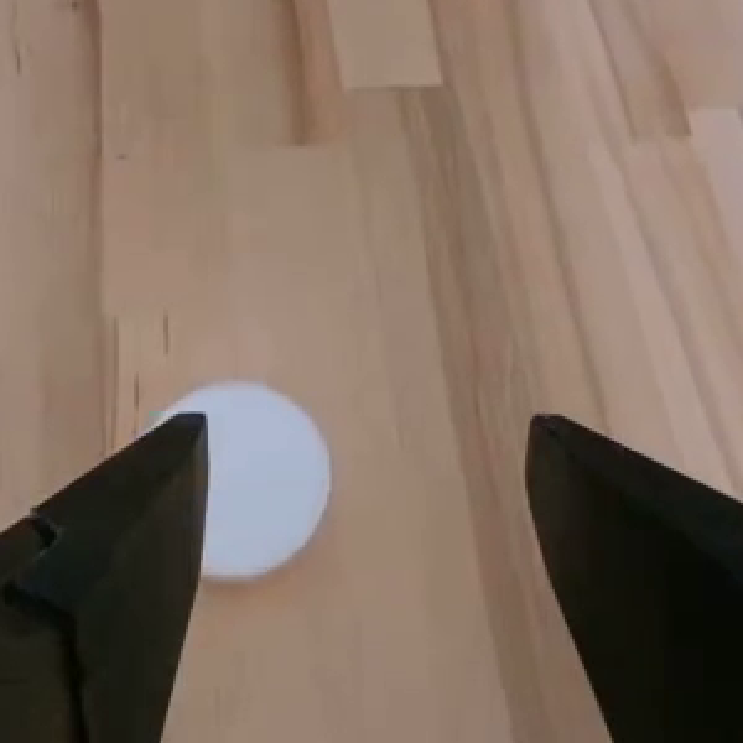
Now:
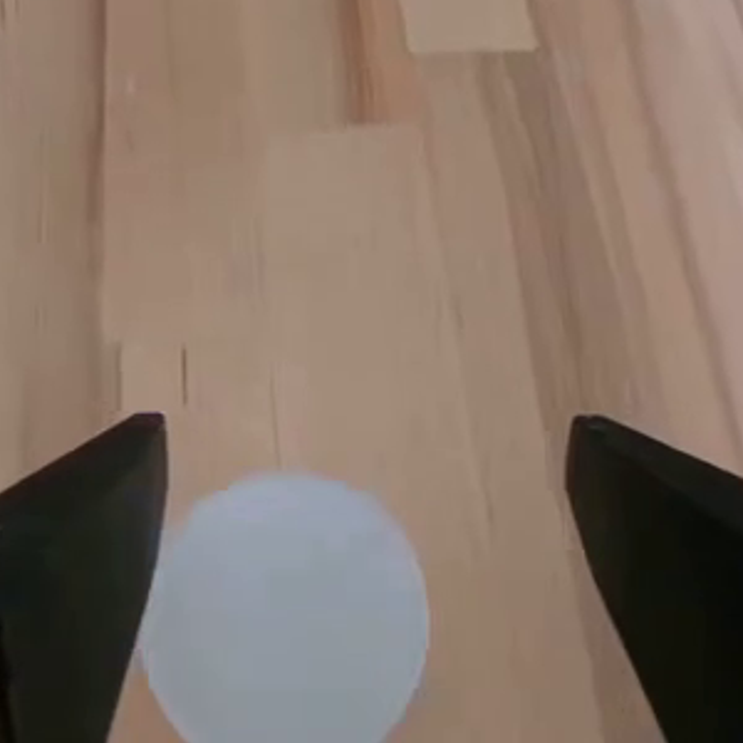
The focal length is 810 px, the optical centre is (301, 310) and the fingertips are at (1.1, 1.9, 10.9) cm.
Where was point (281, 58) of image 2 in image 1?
[240, 92]
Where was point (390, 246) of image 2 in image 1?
[327, 240]
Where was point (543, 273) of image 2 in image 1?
[447, 264]
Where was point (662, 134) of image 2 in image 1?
[542, 150]
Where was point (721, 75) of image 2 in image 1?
[591, 100]
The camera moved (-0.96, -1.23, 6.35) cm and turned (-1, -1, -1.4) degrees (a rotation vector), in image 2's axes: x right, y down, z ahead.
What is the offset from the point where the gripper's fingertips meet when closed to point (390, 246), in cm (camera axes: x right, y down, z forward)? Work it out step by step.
Match in image 1: (327, 240)
Lens distortion: small
Without the rotation = (327, 240) rotated by (1, 1, 1.4) degrees = (343, 227)
Disparity in x = 343 - 390 = -47 px
Pixels from centre = 343 - 301 = 42 px
Depth = (focal length * move right - pixels from centre * move ahead) / disparity = (810 * (-0.96) - 42 * 6.35) / (-47) = (-777.6 - 266.7) / (-47) = -1044.3 / (-47) = 22.2 cm
Right of the camera = (x - centre x) * depth / focal length = (390 - 301) * 22.2 / 810 = 2.4 cm
Down from the camera = (y - centre y) * depth / focal length = (246 - 310) * 22.2 / 810 = -1.8 cm
Offset = (right, down, depth) - fingertips = (2.4, -1.8, 22.2) - (1.1, 1.9, 10.9) = (1.3, -3.7, 11.3) cm
Is that point where the fingertips would close? no
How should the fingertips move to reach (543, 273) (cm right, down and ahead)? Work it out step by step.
Match in image 1: (447, 264)
Lens distortion: small
Without the rotation = (447, 264) rotated by (1, 1, 1.4) degrees = (463, 253)
Disparity in x = 463 - 543 = -80 px
Pixels from centre = 463 - 301 = 162 px
Depth = (focal length * move right - pixels from centre * move ahead) / disparity = (810 * (-0.96) - 162 * 6.35) / (-80) = (-777.6 - 1028.7) / (-80) = -1806.3 / (-80) = 22.6 cm
Right of the camera = (x - centre x) * depth / focal length = (543 - 301) * 22.6 / 810 = 6.8 cm
Down from the camera = (y - centre y) * depth / focal length = (273 - 310) * 22.6 / 810 = -1.0 cm
Offset = (right, down, depth) - fingertips = (6.8, -1.0, 22.6) - (1.1, 1.9, 10.9) = (5.7, -2.9, 11.7) cm
Is that point where the fingertips would close? no
